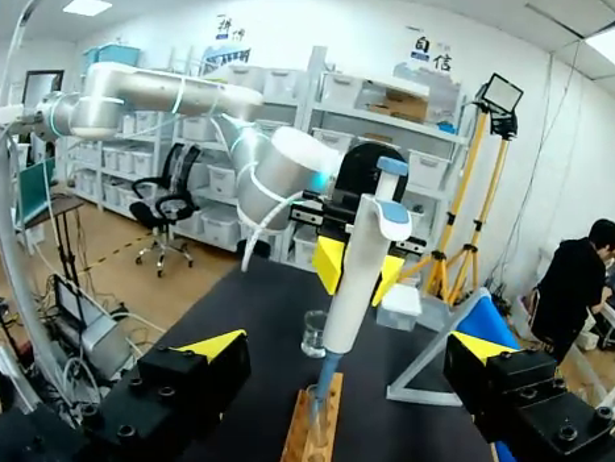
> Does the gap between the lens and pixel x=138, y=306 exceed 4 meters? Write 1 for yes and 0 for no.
0
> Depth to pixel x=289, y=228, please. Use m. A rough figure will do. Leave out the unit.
2.2
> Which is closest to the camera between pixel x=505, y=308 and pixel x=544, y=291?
pixel x=544, y=291
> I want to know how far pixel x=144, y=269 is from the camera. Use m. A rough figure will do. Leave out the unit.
2.0
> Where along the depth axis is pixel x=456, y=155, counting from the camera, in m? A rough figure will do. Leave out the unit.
1.9
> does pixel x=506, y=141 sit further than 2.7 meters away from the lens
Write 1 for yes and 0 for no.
0
